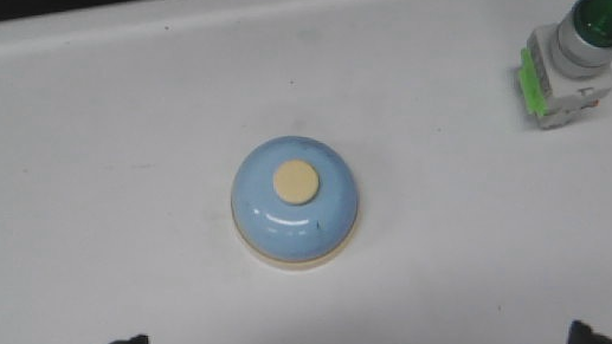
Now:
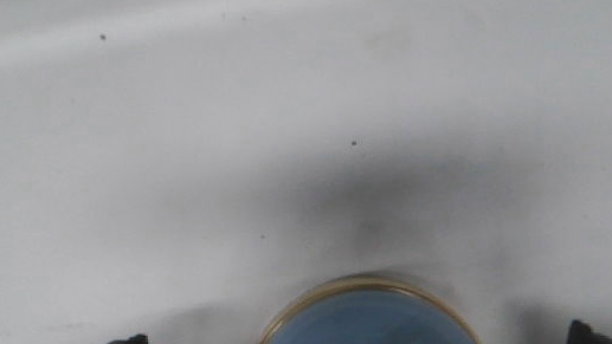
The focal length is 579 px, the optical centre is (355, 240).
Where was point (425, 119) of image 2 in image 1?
[329, 71]
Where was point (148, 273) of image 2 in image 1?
[184, 139]
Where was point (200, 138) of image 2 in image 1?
[213, 76]
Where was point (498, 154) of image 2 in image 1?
[366, 88]
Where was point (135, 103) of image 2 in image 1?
[181, 58]
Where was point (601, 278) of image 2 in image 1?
[418, 148]
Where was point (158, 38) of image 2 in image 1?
[194, 28]
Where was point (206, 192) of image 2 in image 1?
[215, 101]
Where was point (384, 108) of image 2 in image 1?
[308, 65]
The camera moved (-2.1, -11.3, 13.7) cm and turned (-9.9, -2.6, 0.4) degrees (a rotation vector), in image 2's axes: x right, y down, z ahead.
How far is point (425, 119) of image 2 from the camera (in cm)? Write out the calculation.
Same point in image 1: (329, 71)
Lens distortion: small
With the camera's turn undone = (329, 71) rotated by (9.9, 2.6, -0.4) degrees = (353, -44)
Disparity in y = -44 - 119 = -163 px
Pixels from centre = -44 - 240 = -284 px
Depth = (focal length · move down - pixels from centre · move ahead) / disparity = (579 · (-11.3) - (-284) · 13.7) / (-163) = (-6542.7 - (-3890.8)) / (-163) = -2651.9 / (-163) = 16.3 cm
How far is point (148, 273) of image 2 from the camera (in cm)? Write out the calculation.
Same point in image 1: (184, 139)
Lens distortion: small
With the camera's turn undone = (184, 139) rotated by (9.9, 2.6, -0.4) degrees = (204, 35)
Disparity in y = 35 - 273 = -238 px
Pixels from centre = 35 - 240 = -205 px
Depth = (focal length · move down - pixels from centre · move ahead) / disparity = (579 · (-11.3) - (-205) · 13.7) / (-238) = (-6542.7 - (-2808.5)) / (-238) = -3734.2 / (-238) = 15.7 cm
